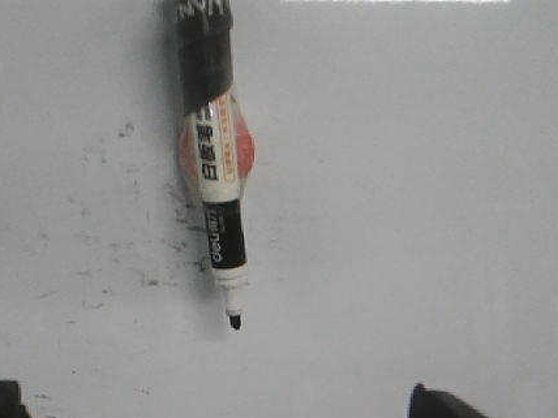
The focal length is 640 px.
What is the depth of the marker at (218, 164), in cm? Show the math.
True size ≈ 2.7 cm
Edge pixels: (182, 165), (251, 164)
Size in the image = √((251 − 182)² + (165 − 164)²) = 69 px
Distance from the camera = focal length × true size ÷ size in the image = 640 × 2.7 ÷ 69 = 25.0 cm
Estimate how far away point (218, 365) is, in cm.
29.6
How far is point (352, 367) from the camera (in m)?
0.298
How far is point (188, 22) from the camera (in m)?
0.218
